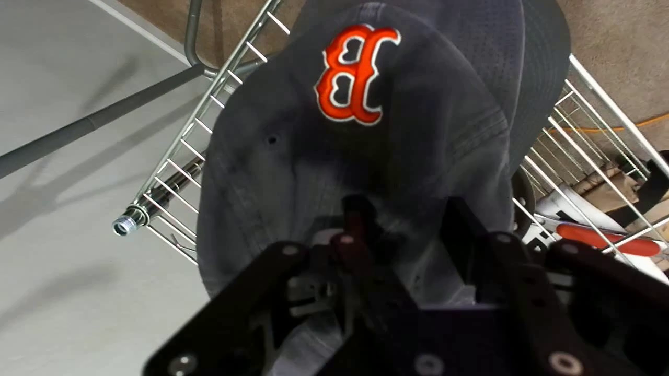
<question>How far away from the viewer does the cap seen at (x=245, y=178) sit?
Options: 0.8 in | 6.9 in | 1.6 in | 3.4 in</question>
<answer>6.9 in</answer>
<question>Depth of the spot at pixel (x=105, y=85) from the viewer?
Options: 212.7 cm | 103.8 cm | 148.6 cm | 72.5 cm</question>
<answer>103.8 cm</answer>
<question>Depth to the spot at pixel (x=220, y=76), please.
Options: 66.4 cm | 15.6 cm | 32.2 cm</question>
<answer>32.2 cm</answer>
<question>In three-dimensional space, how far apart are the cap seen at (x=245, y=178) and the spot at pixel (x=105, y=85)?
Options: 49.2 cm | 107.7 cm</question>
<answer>107.7 cm</answer>
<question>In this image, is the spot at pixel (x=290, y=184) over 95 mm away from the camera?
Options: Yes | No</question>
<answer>Yes</answer>
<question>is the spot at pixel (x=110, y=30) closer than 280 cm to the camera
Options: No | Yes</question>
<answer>Yes</answer>
